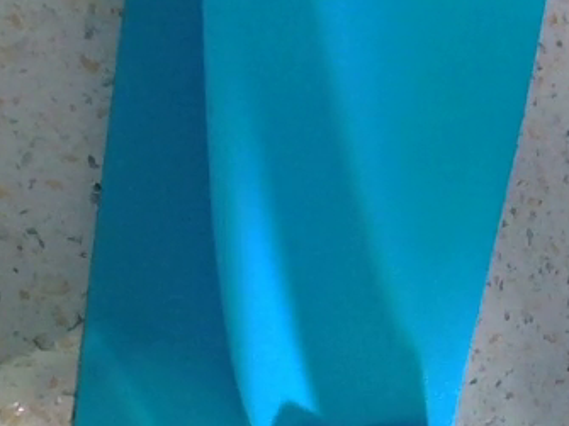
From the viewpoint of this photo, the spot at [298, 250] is 12.0 cm away.
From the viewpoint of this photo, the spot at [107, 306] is 10.8 cm away.
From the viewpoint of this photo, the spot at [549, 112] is 16.5 cm away.
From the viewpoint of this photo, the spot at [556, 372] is 18.4 cm away.
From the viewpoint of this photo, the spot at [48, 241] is 10.6 cm away.
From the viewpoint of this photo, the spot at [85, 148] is 10.7 cm away.
